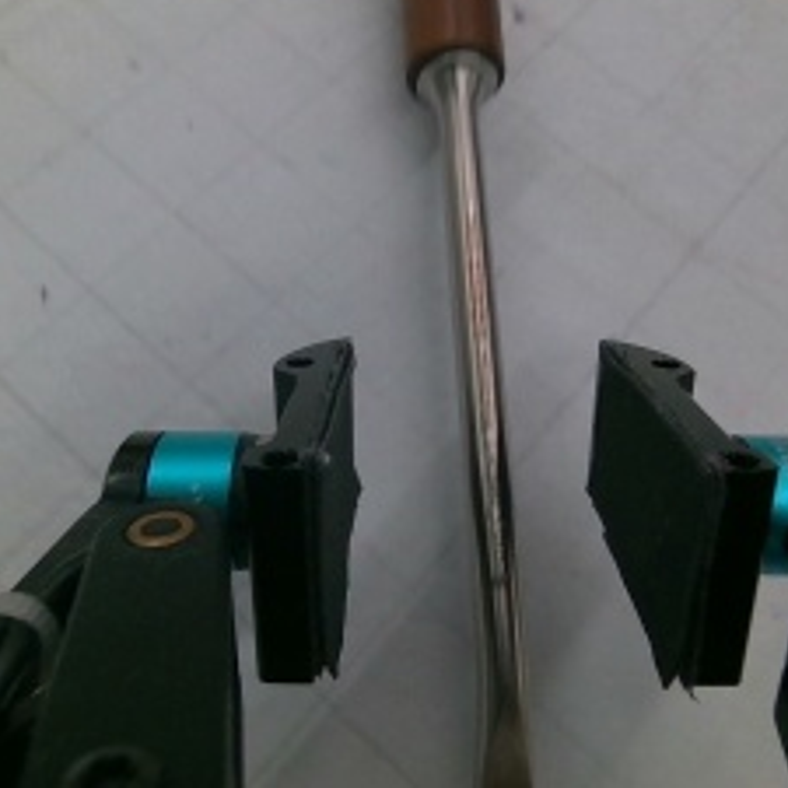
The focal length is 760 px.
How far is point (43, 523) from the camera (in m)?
0.114
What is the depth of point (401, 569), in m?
0.117
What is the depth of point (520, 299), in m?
0.133
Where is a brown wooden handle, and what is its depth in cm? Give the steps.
Pixel: (450, 8)
Opposite edges: (404, 19), (498, 14)
Apparent span = √((498 − 404)² + (19 − 14)²) = 94 px
Physical span ≈ 1.7 cm
Distance from the camera = focal length × physical span / apparent span = 760 × 1.7 / 94 = 13.7 cm
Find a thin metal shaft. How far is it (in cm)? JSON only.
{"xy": [457, 82], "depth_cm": 12.2}
